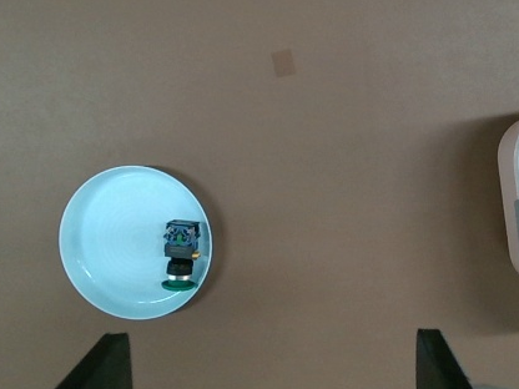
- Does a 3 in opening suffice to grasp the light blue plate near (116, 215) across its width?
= nope
